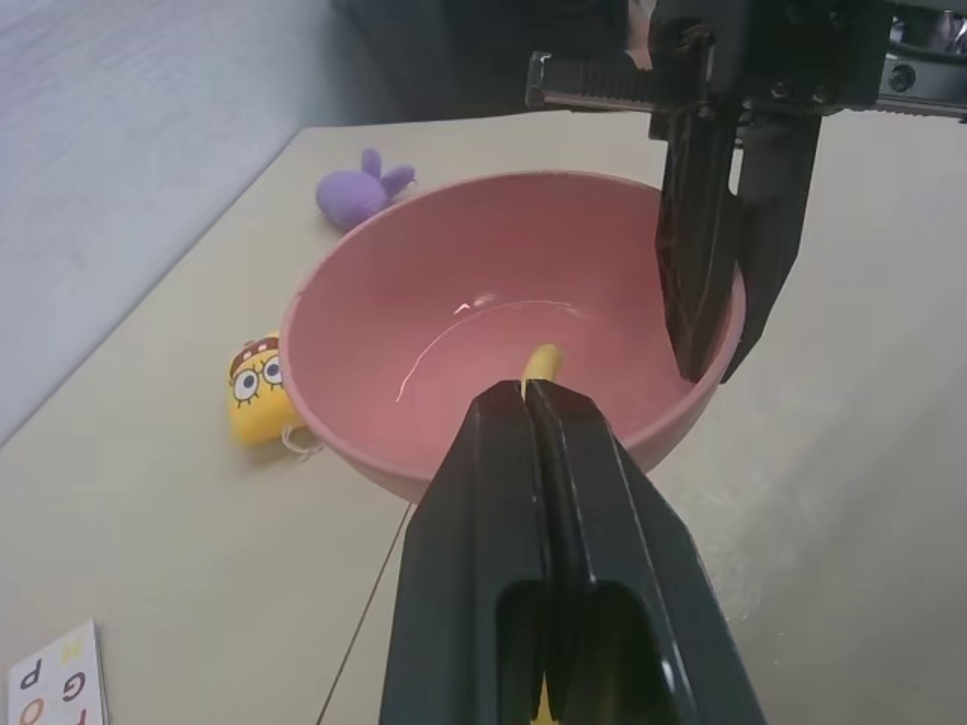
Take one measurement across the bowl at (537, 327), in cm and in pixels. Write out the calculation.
True size ≈ 12.1 cm
Edges: (281, 361), (744, 300)
Size in pixels = sqrt((744 - 281)^2 + (361 - 300)^2) = 467 px
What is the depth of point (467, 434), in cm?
7.5
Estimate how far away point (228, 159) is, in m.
0.678
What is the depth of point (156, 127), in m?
0.593
